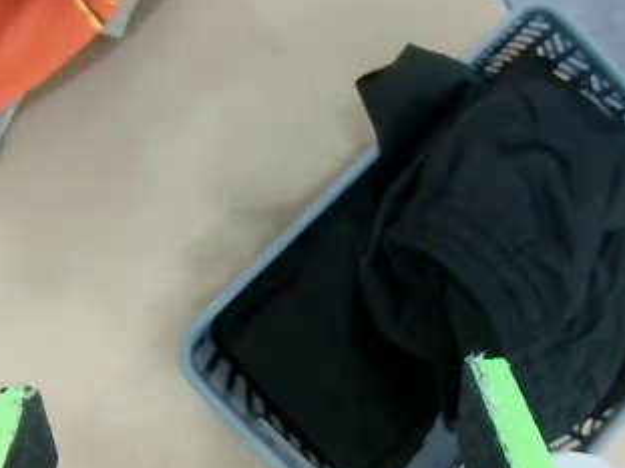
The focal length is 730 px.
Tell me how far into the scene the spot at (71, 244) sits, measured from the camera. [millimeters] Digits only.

491

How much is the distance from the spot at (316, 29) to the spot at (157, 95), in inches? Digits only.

4.9

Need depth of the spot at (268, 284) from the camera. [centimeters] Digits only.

39.6

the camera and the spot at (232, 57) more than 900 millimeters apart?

no

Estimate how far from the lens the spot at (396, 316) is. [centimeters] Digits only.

40.7

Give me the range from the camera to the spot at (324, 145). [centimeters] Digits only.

51.4

